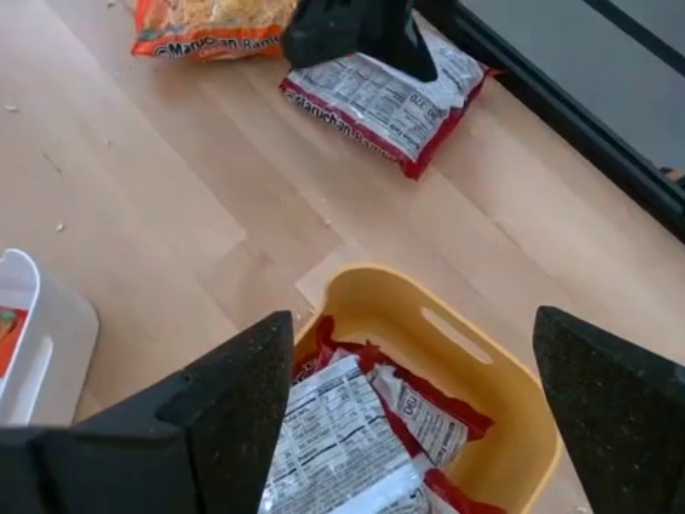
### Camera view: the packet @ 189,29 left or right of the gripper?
left

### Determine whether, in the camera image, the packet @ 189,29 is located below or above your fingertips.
Above

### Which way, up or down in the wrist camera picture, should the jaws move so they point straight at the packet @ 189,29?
up

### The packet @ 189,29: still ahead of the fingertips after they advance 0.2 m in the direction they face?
Yes

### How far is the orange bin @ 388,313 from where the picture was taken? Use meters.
0.287

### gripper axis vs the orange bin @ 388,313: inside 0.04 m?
No

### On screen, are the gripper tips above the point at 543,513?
Yes

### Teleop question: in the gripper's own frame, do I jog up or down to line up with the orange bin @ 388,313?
down

